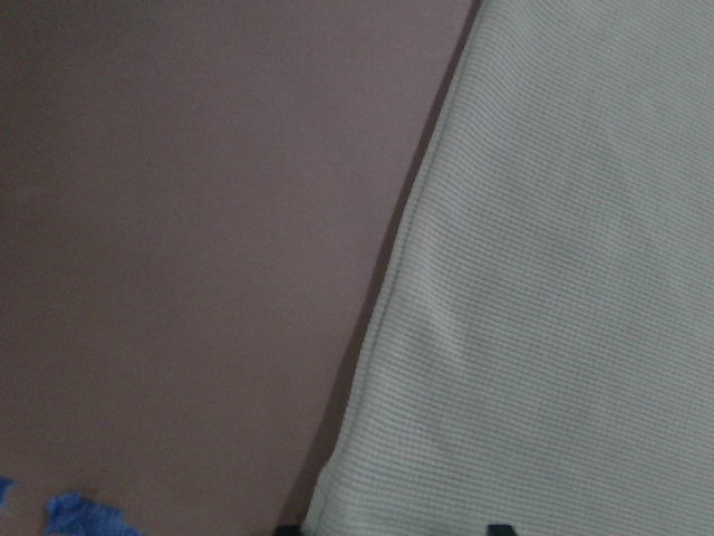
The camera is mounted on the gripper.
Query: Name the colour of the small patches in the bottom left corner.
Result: Blue
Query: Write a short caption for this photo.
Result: Edge of a pale textured cloth on a brownish surface
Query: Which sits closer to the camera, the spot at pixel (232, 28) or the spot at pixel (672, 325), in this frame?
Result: the spot at pixel (232, 28)
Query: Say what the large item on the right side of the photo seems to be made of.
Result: It seems to be made of a ribbed or waffle-textured woven fabric.
